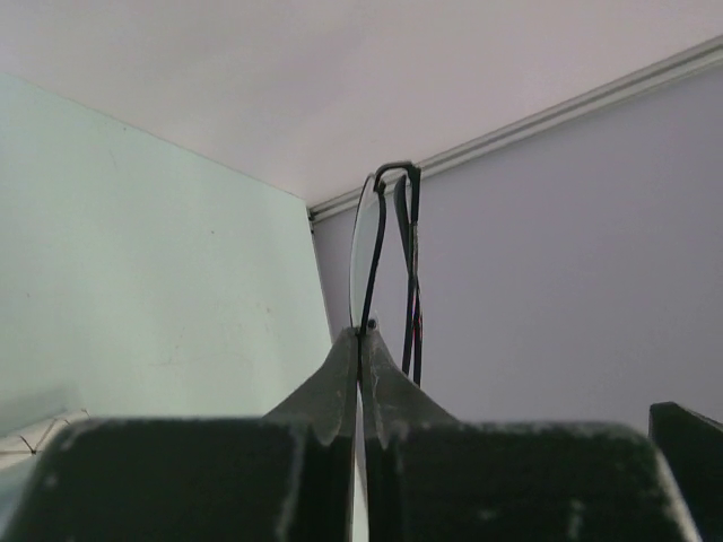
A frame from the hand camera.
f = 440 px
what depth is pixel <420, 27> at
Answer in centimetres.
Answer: Looks like 50.8 centimeters.
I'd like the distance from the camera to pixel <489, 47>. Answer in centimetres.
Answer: Depth: 56.9 centimeters.
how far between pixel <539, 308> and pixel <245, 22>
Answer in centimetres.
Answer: 60.7 centimeters
